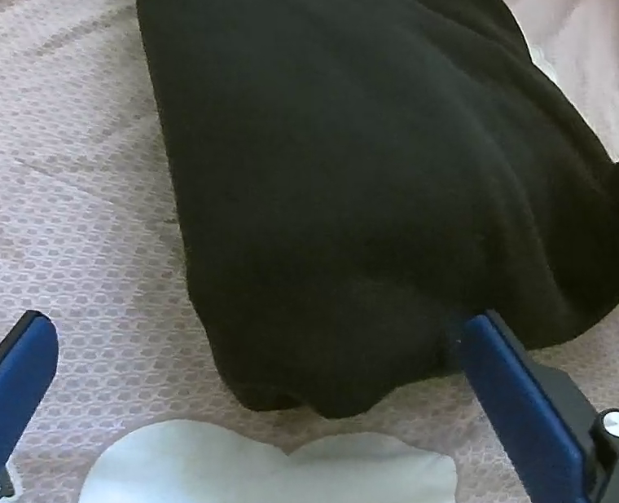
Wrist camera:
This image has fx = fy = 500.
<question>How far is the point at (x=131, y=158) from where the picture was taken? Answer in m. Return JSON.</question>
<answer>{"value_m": 0.174}</answer>
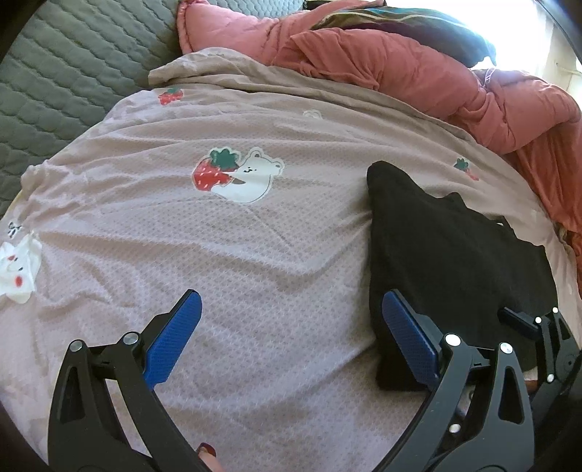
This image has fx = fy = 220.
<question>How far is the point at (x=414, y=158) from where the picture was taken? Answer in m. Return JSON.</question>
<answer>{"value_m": 0.288}</answer>
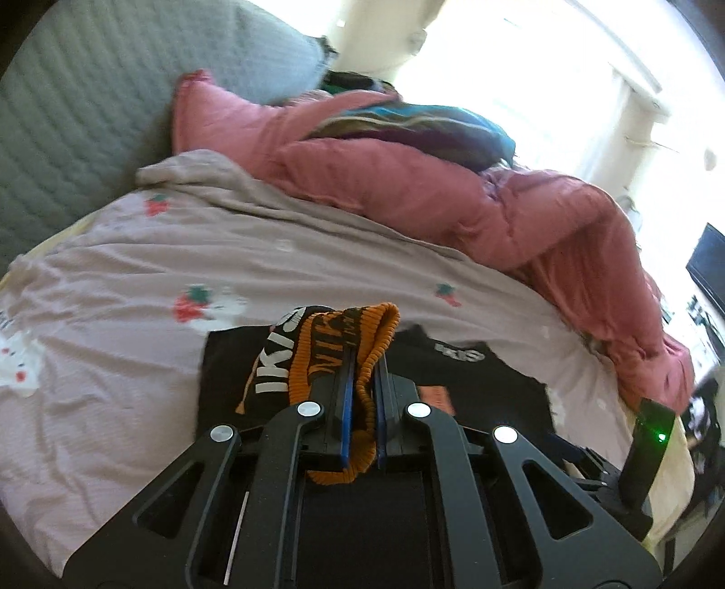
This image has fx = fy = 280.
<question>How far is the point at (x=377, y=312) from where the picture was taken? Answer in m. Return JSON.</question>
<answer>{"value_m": 0.111}</answer>
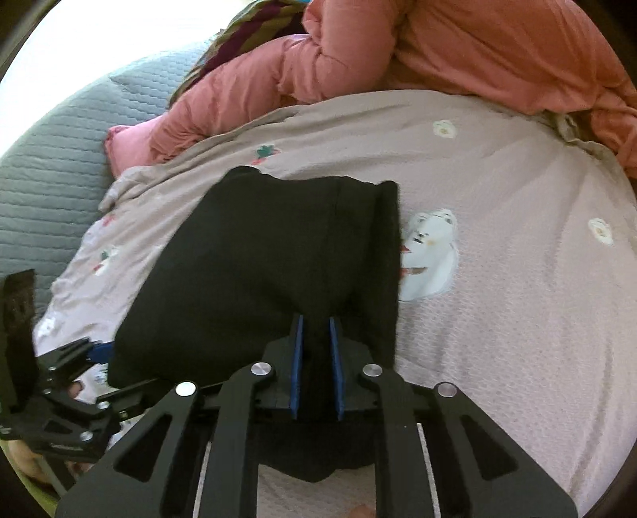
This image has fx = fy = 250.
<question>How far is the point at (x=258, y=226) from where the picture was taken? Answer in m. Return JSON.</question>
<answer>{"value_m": 0.175}</answer>
